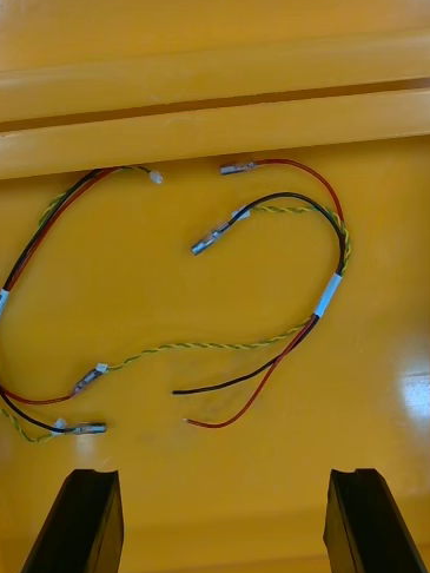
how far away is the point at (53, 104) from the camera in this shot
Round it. Its depth is about 15 centimeters.
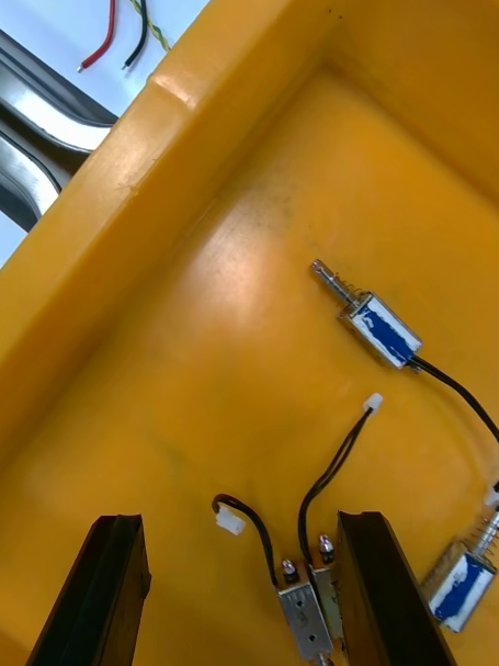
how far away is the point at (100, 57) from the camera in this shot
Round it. Its depth is about 17 centimeters.
